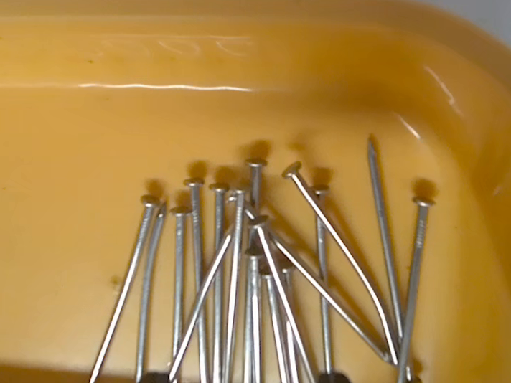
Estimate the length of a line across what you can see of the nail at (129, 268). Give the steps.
Real size: about 6.7 cm
Edge pixels: (96, 381), (151, 195)
Size in the image = sqrt((151 - 96)^2 + (381 - 195)^2) = 194 px
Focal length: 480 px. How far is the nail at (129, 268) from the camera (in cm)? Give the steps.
Depth = focal length * real size / size in the image = 480 * 6.7 / 194 = 16.6 cm
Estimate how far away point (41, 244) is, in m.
0.17
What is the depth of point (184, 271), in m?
0.16
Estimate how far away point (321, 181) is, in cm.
15.6
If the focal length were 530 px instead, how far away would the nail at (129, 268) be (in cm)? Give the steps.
Depth = focal length * real size / size in the image = 530 * 6.7 / 194 = 18.3 cm
